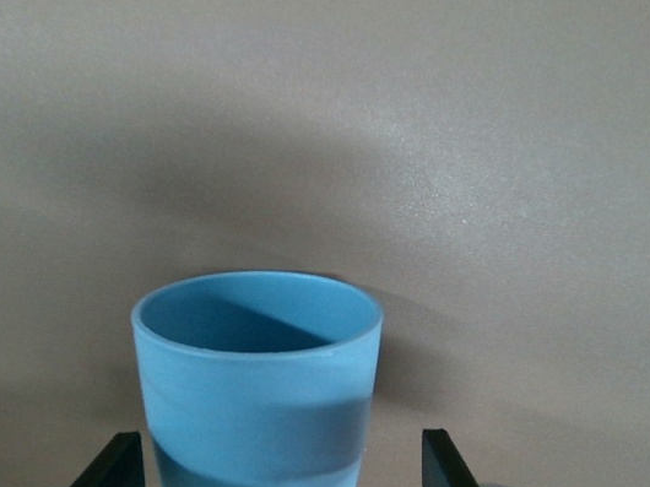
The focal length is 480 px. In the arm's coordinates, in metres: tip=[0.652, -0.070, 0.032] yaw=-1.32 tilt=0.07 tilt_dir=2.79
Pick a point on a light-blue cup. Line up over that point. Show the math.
Light-blue cup: pixel (258, 360)
Spot straight below the gripper: (283, 439)
Gap right in the picture ≈ -0.003 m
Gap up in the picture ≈ 0.042 m
Picture right, in the arm's axes = (cos(yaw), sin(yaw)) = (cos(-1.32), sin(-1.32)) = (0.248, -0.969)
Picture up, in the arm's axes = (-sin(yaw), cos(yaw)) = (0.969, 0.248)
Move = gap right · picture right + gap up · picture up = -0.003 · (0.248, -0.969) + 0.042 · (0.969, 0.248) = (0.040, 0.013) m
Target = tip + move = (0.652, -0.070) + (0.040, 0.013) = (0.692, -0.057) m
Distance to move = √(0.040² + 0.013²) = 0.042 m
Lined up already (within 0.02 m)? 0.042 ≥ 0.02, so no
